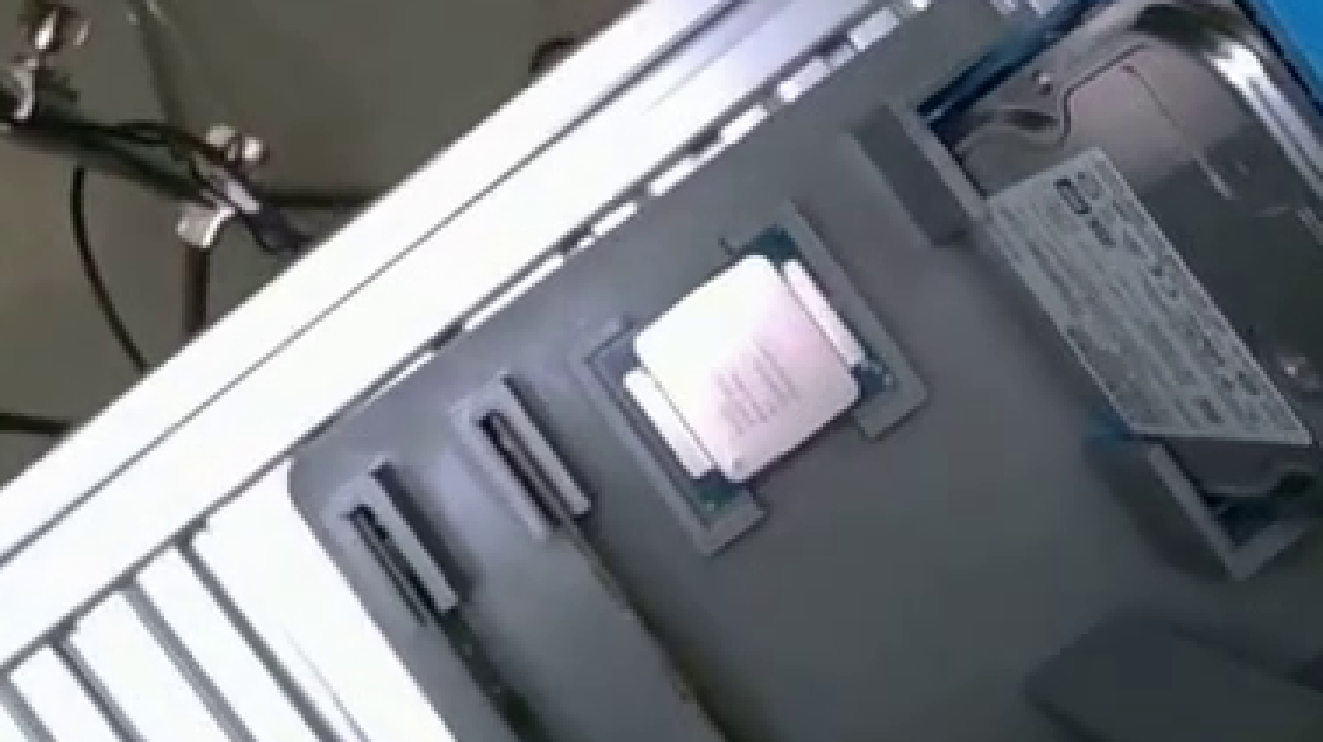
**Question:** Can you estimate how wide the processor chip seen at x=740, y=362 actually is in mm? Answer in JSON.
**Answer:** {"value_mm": 50}

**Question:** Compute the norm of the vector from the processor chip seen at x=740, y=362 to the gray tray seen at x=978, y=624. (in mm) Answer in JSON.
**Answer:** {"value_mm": 85}

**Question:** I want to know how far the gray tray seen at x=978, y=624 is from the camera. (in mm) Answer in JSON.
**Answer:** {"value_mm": 324}

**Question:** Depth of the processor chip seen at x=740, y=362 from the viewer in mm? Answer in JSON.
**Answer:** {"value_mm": 316}

